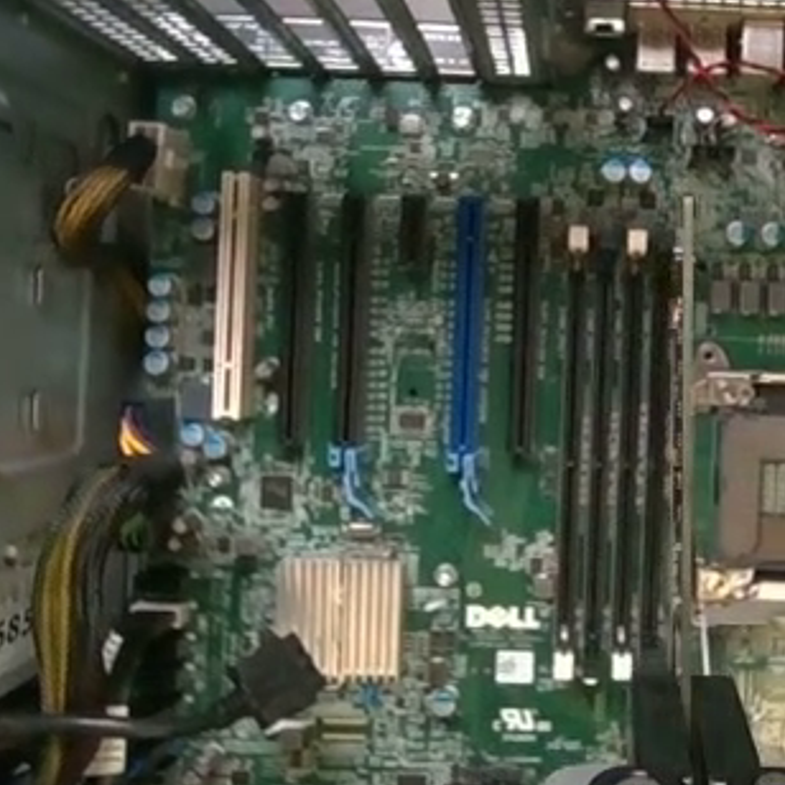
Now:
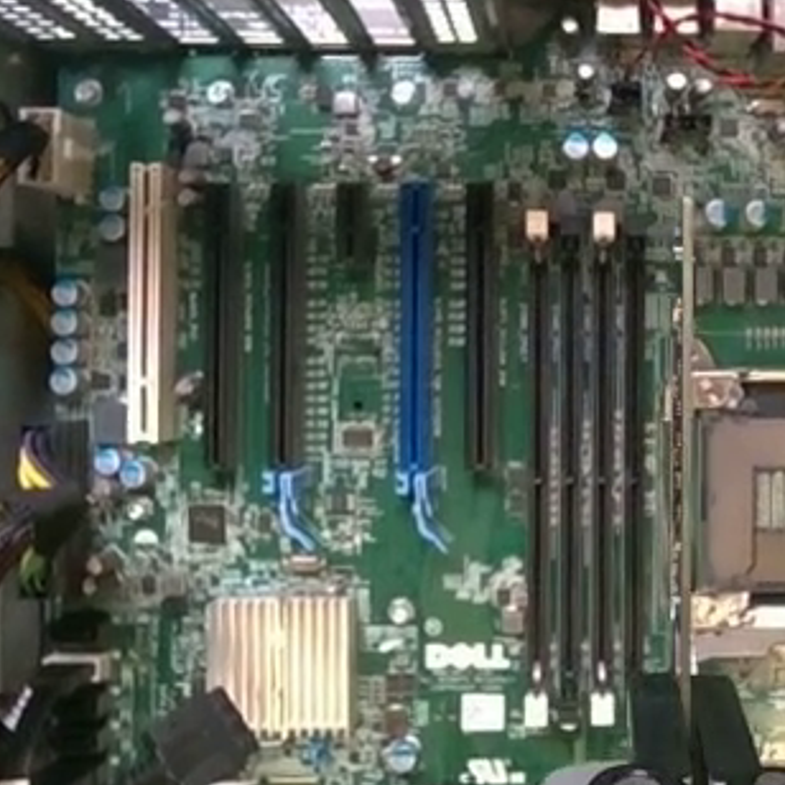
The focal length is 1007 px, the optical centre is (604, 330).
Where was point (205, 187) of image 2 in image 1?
[284, 195]
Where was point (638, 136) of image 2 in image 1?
[668, 162]
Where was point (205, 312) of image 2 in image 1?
[281, 305]
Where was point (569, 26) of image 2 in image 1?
[612, 63]
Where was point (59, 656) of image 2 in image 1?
[144, 604]
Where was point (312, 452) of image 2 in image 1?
[372, 432]
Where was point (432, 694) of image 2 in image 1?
[470, 649]
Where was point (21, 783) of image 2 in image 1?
[122, 709]
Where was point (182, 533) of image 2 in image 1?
[254, 500]
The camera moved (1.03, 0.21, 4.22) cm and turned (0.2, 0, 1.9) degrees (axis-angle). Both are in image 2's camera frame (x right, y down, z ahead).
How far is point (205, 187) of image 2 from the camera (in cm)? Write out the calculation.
Same point in image 1: (284, 195)
Lens distortion: small
Without the rotation = (284, 195) rotated by (-0.2, 0, -1.9) degrees = (280, 209)
Shift in x = 280 - 205 = 75 px
Pixels from centre = 280 - 604 = -324 px
Depth = (focal length · move right - pixels from centre · move ahead) / shift = (1007 · 1.03 - (-324) · 4.22) / 75 = (1037.21 - (-1367.28)) / 75 = 2404.49 / 75 = 32.1 cm
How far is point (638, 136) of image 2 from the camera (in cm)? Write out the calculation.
Same point in image 1: (668, 162)
Lens distortion: small
Without the rotation = (668, 162) rotated by (-0.2, 0, -1.9) degrees = (662, 164)
Shift in y = 164 - 136 = 28 px
Pixels from centre = 164 - 330 = -166 px
Depth = (focal length · move down - pixels from centre · move ahead) / shift = (1007 · 0.21 - (-166) · 4.22) / 28 = (211.47 - (-700.52)) / 28 = 911.99 / 28 = 32.6 cm
